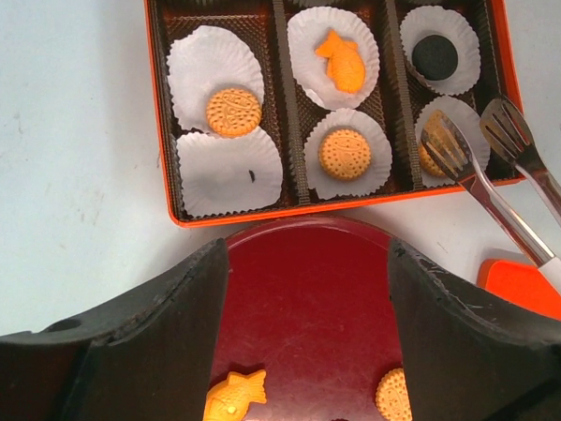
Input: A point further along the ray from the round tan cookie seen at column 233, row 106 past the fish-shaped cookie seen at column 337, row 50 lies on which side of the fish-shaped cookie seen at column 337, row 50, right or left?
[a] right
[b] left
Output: [a]
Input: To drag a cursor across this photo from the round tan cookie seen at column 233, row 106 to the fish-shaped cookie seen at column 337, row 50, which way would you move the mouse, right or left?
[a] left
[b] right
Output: [b]
